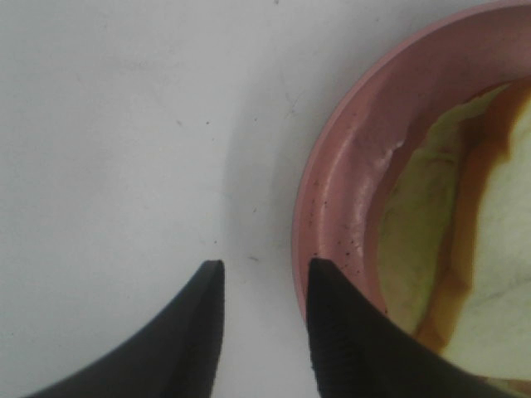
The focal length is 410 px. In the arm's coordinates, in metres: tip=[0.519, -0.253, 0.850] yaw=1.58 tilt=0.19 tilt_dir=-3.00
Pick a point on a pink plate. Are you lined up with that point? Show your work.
Pink plate: at (474, 50)
Spot straight below the gripper: (266, 206)
Offset right in the image ≈ 0.096 m
Offset up in the image ≈ 0.079 m
Image right, in the arm's axes = (cos(yaw), sin(yaw)) = (cos(1.58), sin(1.58)) = (-0.009, 1.000)
Image up, in the arm's axes = (-sin(yaw), cos(yaw)) = (-1.000, -0.009)
Move = offset right × image right + offset up × image up = 0.096 × (-0.009, 1.000) + 0.079 × (-1.000, -0.009) = (-0.080, 0.095) m
Target = tip + move = (0.519, -0.253) + (-0.080, 0.095) = (0.439, -0.158) m
Distance to move = √((-0.080)² + 0.095²) = 0.124 m
Lined up (within 0.02 m)? 0.124 ≥ 0.02, so no
